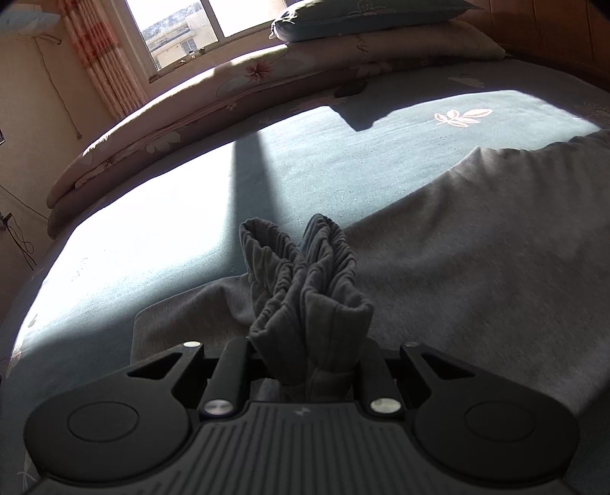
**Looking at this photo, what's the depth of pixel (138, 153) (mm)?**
Around 815 mm.

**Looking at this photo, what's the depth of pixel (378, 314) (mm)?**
Around 186 mm.

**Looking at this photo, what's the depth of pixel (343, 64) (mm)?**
Around 734 mm.

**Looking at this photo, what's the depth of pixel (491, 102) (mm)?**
Around 396 mm.

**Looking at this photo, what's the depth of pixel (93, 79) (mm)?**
Around 1566 mm.

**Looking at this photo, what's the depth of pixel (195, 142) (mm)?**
Around 804 mm.

